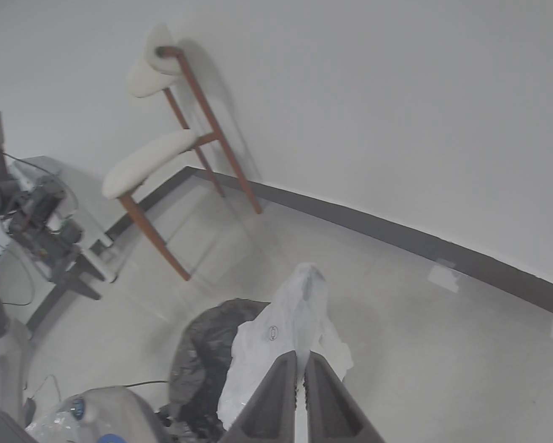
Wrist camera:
What's the camera's distance to the spot at 456,419?
About 21.7 centimetres.

How far is the spot at 487,293 from where the picture was taken?
About 35.0 centimetres.

I'd like to know the distance between the spot at 151,149 and the spot at 487,293.
About 106.6 centimetres.

Please report the distance between the lens and the spot at 444,136.
About 29.6 centimetres.

What is the true 3D distance from the spot at 444,136 to the spot at 289,130?
About 39.7 centimetres.

Estimate the distance between the camera and the spot at 151,149.
About 70.3 centimetres.

What's the z-distance of the spot at 221,309 from the camera?
About 32.2 centimetres.

